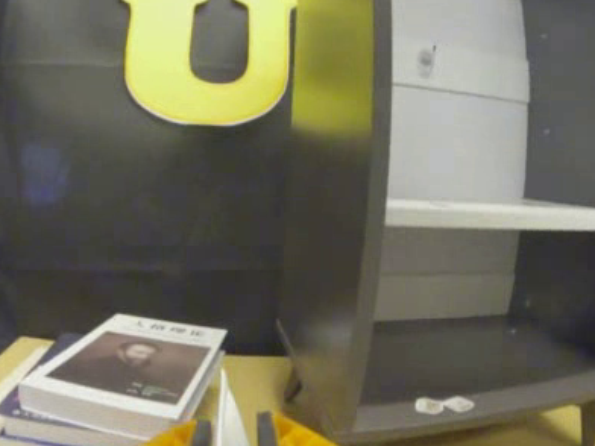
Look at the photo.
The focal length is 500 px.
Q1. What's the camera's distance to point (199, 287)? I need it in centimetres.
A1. 83.5

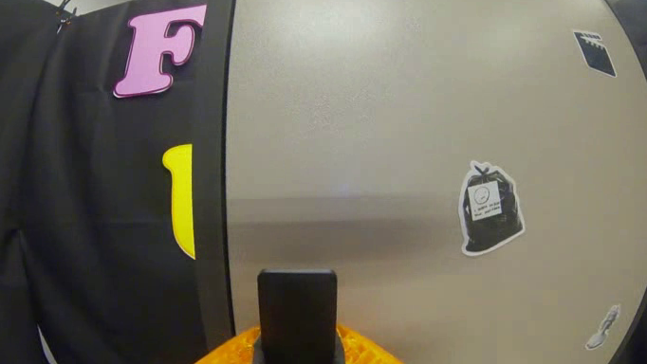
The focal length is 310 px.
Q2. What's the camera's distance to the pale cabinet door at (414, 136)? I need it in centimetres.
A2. 13.6

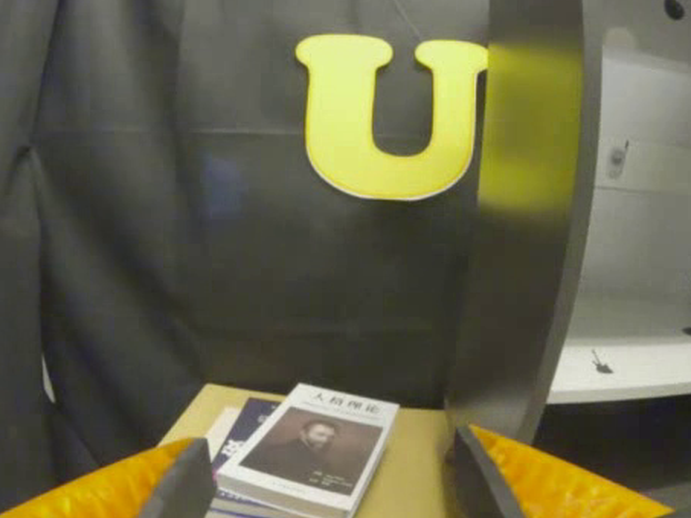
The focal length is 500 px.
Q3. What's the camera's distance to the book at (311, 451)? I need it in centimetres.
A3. 60.0

